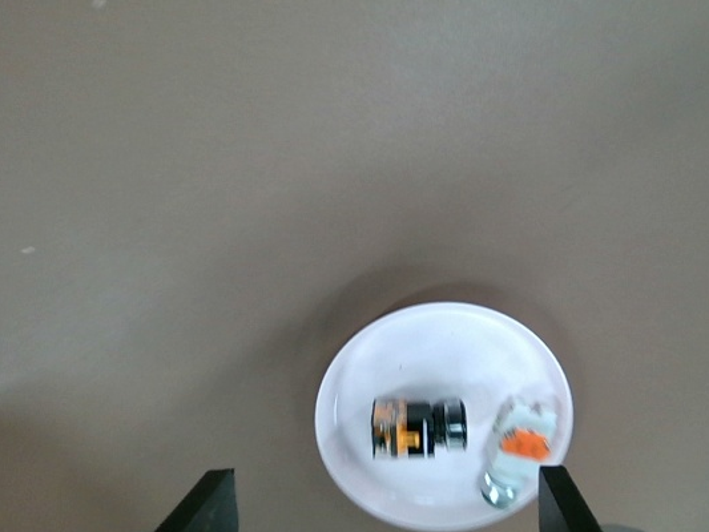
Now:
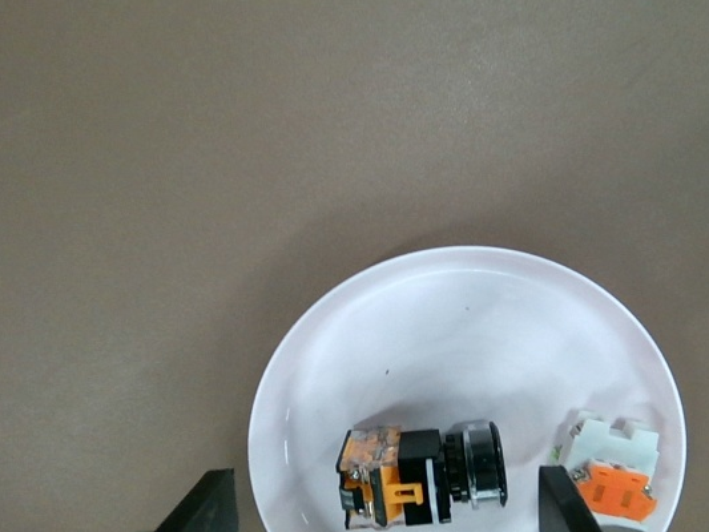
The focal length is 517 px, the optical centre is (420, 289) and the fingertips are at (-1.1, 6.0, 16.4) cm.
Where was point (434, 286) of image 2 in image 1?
[432, 320]
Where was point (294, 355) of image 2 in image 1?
[344, 358]
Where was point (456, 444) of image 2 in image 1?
[440, 413]
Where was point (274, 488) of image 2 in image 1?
[328, 432]
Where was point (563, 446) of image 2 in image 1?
[502, 417]
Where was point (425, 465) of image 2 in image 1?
[422, 424]
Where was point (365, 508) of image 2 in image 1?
[385, 447]
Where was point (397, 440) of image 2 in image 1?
[405, 409]
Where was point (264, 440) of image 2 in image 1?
[323, 405]
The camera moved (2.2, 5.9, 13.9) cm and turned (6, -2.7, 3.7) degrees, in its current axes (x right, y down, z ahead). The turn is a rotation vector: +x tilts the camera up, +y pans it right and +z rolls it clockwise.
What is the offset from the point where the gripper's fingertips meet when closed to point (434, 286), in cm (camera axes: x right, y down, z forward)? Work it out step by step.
In image 1: (432, 320)
Lens distortion: small
Without the rotation = (432, 320) rotated by (-6, 2.7, -3.7) degrees = (460, 373)
Disparity in y = 373 - 286 = 87 px
Pixels from centre = 373 - 289 = 84 px
Depth = (focal length * move down - pixels from centre * move ahead) / disparity = (517 * 5.9 - 84 * 13.9) / 87 = (3050.3 - 1167.6) / 87 = 1882.7 / 87 = 21.6 cm
Right of the camera = (x - centre x) * depth / focal length = (434 - 420) * 21.6 / 517 = 0.6 cm
Down from the camera = (y - centre y) * depth / focal length = (286 - 289) * 21.6 / 517 = -0.1 cm
From the fingertips = (right, down, depth) - fingertips = (0.6, -0.1, 21.6) - (-1.1, 6.0, 16.4) = (1.7, -6.1, 5.2) cm
Is that point where the fingertips would close? no
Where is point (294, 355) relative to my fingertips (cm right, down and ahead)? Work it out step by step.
In image 1: (344, 358)
Lens distortion: small
Without the rotation = (344, 358) rotated by (-6, 2.7, -3.7) degrees = (374, 418)
Disparity in x = 374 - 294 = 80 px
Pixels from centre = 374 - 420 = -46 px
Depth = (focal length * move right - pixels from centre * move ahead) / disparity = (517 * 2.2 - (-46) * 13.9) / 80 = (1137.4 - (-639.4)) / 80 = 1776.8 / 80 = 22.2 cm
Right of the camera = (x - centre x) * depth / focal length = (294 - 420) * 22.2 / 517 = -5.4 cm
Down from the camera = (y - centre y) * depth / focal length = (355 - 289) * 22.2 / 517 = 2.8 cm
From the fingertips = (right, down, depth) - fingertips = (-5.4, 2.8, 22.2) - (-1.1, 6.0, 16.4) = (-4.3, -3.2, 5.8) cm
Is that point where the fingertips would close? no
